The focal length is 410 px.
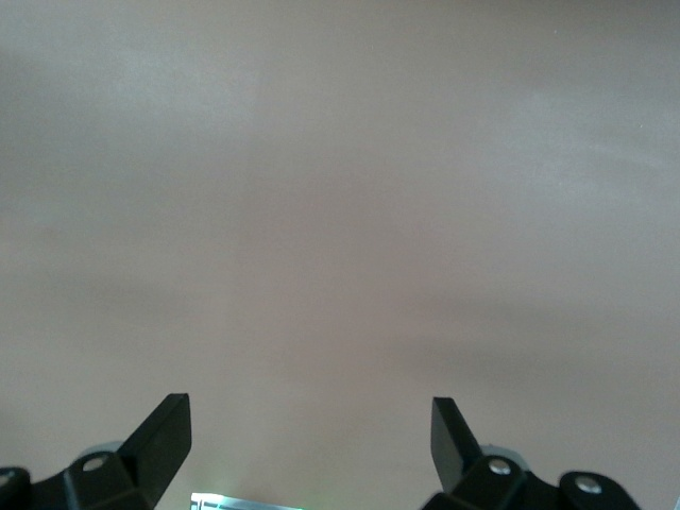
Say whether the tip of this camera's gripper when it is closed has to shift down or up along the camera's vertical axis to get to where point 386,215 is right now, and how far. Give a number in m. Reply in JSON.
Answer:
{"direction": "up", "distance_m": 0.117}

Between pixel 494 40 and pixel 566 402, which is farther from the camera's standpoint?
pixel 566 402

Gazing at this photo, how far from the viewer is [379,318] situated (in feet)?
1.96

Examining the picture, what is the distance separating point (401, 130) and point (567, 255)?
29.5 centimetres

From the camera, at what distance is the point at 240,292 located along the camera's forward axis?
591 mm

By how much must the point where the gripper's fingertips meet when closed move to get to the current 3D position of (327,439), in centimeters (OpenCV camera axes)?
(-1.2, 22.5, 47.4)

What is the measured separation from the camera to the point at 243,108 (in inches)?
21.26

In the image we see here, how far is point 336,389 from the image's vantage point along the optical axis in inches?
24.43

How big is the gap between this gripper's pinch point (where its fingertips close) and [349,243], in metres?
0.42

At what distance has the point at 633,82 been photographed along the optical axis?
533 mm

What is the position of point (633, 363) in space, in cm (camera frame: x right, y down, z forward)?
(43.7, 16.1, 61.1)

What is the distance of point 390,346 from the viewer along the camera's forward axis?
60.7 cm

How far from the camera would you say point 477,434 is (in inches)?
24.99

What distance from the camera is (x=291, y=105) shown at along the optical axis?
539 mm

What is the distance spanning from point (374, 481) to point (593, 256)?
1.567ft

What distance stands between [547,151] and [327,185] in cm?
30.0

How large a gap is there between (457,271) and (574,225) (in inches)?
6.83

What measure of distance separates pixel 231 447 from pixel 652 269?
683 mm

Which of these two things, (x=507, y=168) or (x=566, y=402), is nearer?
(x=507, y=168)

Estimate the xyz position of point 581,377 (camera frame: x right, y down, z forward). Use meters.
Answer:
(0.361, 0.183, 0.616)

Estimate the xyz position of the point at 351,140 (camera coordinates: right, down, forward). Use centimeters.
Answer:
(1.1, -15.5, 54.8)

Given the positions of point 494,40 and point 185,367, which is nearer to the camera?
point 494,40

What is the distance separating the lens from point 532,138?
1.795ft

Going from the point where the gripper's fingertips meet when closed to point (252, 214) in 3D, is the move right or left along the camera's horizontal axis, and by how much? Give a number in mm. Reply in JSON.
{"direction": "left", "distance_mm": 114}

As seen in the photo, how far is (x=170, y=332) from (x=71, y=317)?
146 mm
